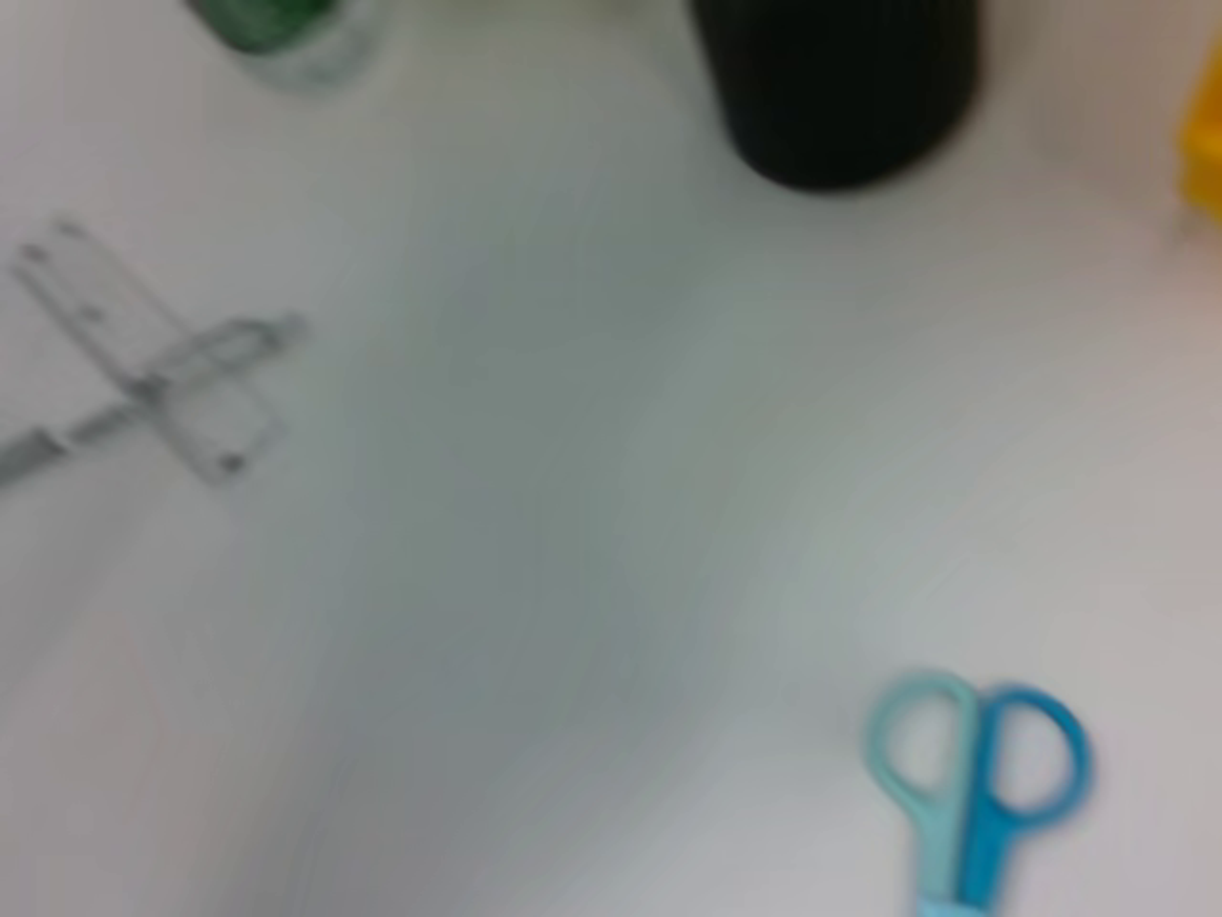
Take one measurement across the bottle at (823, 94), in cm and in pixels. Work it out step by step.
Real size ~ 7.3 cm
Edges: (718, 94), (972, 94)
Size in pixels = 972 - 718 = 254 px
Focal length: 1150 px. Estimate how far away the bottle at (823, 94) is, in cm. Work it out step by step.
Distance from the camera = focal length * real size / size in pixels = 1150 * 7.3 / 254 = 33.1 cm
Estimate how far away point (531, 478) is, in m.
0.350
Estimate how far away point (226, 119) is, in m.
0.435
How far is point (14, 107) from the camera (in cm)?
47.2
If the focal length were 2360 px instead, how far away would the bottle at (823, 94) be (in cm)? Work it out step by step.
Distance from the camera = focal length * real size / size in pixels = 2360 * 7.3 / 254 = 67.8 cm
